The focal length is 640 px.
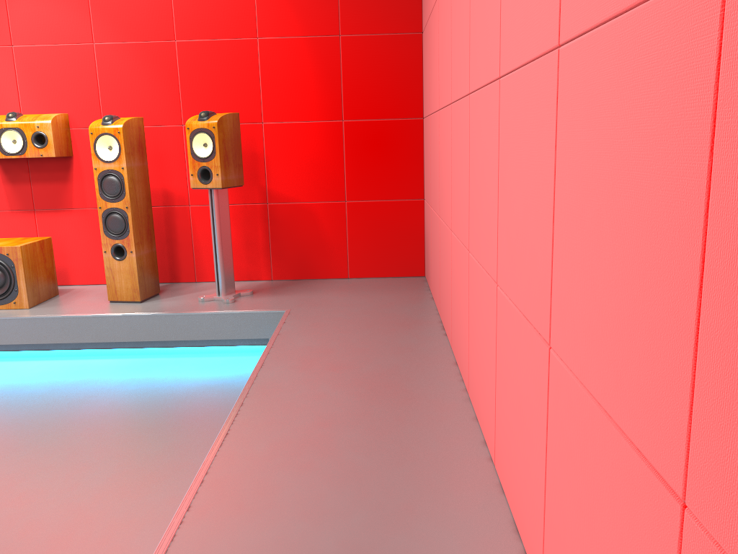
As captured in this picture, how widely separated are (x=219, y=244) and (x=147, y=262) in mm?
468

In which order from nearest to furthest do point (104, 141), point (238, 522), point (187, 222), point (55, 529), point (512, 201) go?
1. point (512, 201)
2. point (238, 522)
3. point (55, 529)
4. point (104, 141)
5. point (187, 222)

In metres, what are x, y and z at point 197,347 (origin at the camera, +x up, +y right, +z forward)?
(-0.40, -0.98, 3.64)

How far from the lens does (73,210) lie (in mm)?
4098

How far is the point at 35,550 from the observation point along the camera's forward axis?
1.83m

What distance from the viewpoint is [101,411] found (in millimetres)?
2782

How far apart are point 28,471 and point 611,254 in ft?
7.32

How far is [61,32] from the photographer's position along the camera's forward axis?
3875 mm

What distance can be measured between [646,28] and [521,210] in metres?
0.64

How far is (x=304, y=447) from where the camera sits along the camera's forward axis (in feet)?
6.09

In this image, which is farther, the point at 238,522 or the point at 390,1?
the point at 390,1

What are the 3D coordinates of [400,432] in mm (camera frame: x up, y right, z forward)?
(-470, 95, 1934)

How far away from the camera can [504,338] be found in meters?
1.53

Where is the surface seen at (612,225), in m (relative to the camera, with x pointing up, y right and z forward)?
(0.06, 0.31, 0.80)

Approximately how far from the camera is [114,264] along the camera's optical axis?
363 centimetres

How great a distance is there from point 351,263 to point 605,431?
3.34 metres

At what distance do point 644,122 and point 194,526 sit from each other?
4.24ft

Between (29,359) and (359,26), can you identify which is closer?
(29,359)

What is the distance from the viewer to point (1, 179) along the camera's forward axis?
4060mm

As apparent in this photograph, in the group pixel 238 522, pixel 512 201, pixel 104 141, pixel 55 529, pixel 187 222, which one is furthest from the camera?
pixel 187 222

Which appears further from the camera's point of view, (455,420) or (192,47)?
(192,47)

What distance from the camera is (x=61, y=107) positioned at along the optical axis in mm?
3965

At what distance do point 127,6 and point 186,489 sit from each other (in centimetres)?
301
